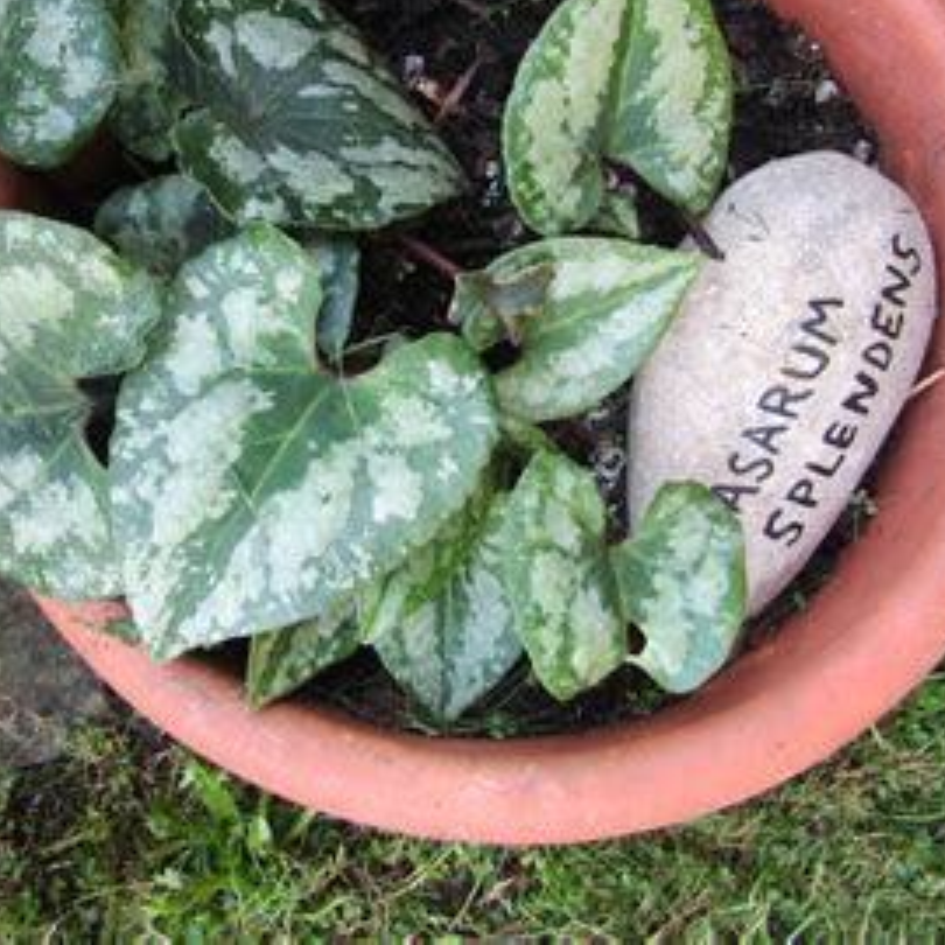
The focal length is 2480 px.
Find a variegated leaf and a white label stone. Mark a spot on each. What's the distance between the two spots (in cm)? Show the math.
Variegated leaf: pixel (278, 453), depth ≈ 77.8 cm
White label stone: pixel (789, 355), depth ≈ 85.1 cm
Gap across the image ≈ 17.6 cm
Depth gap = 85.1 − 77.8 = 7.3 cm
Distance = √(gap across the image² + depth gap²) = √(17.6² + 7.3²) = 19.1 cm
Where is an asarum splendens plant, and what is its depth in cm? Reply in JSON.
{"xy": [271, 306], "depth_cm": 78.5}
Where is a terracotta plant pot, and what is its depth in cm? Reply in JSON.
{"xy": [932, 446], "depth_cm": 86.0}
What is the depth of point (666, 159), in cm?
85.7
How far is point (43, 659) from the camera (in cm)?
115.9
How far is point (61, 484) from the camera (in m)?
0.810
